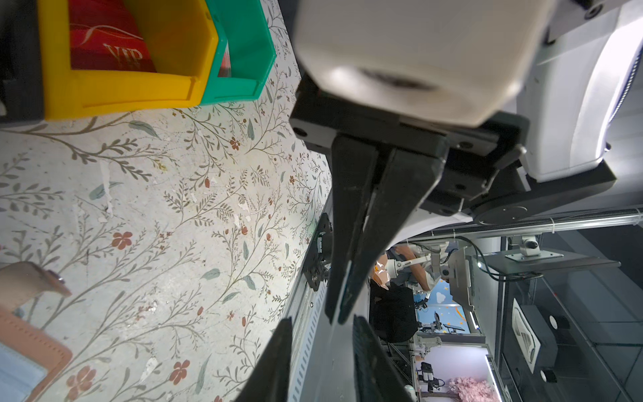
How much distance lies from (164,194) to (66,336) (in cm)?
11.4

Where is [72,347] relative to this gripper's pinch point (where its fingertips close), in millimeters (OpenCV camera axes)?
(-161, 38, 50)

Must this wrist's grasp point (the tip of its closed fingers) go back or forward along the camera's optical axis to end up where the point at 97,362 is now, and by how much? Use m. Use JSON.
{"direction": "forward", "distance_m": 0.060}

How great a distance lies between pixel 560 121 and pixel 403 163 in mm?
198

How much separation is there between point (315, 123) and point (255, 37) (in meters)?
0.278

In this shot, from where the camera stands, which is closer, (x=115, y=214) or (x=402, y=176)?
(x=402, y=176)

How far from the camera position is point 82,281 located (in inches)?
6.06

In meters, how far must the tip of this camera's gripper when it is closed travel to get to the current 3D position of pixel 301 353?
0.373

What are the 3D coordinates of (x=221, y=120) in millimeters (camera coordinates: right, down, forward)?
(-133, -100, 299)

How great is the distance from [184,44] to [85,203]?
14.6cm

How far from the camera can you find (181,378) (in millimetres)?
205

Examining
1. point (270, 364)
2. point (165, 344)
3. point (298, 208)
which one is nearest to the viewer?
point (270, 364)

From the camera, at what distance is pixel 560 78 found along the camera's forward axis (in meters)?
0.153

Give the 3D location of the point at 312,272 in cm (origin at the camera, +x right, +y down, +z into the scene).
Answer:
(-1.7, 14.4, 48.2)

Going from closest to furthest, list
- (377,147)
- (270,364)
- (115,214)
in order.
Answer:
(270,364)
(377,147)
(115,214)

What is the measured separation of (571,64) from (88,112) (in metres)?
0.310

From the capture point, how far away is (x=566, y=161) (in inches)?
8.48

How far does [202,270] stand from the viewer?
0.242 meters

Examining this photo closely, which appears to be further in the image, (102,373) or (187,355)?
(187,355)

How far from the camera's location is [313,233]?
20.89 inches

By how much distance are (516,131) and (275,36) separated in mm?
538

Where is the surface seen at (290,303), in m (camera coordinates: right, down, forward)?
(-0.053, 0.168, 0.396)

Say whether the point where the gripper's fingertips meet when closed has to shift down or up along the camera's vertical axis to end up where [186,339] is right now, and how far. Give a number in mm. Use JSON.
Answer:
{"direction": "down", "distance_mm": 73}

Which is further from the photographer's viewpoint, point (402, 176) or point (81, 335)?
point (81, 335)

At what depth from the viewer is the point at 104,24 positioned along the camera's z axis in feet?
0.583

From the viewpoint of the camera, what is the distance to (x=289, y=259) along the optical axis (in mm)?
410

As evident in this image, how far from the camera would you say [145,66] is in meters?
0.204
